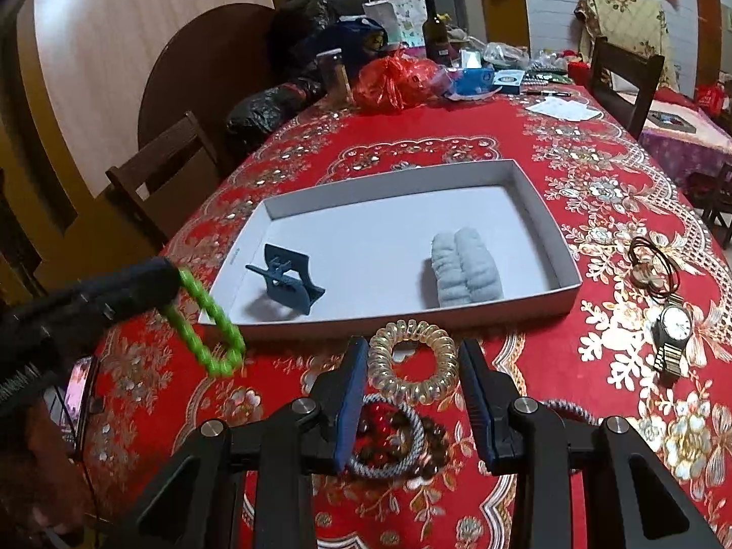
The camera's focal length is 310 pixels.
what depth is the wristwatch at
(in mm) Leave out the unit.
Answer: 182
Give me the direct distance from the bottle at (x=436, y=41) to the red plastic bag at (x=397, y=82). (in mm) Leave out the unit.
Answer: 311
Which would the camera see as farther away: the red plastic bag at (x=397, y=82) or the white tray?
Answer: red plastic bag
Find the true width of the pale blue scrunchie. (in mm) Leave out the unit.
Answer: 48
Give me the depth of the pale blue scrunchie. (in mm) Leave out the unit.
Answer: 233
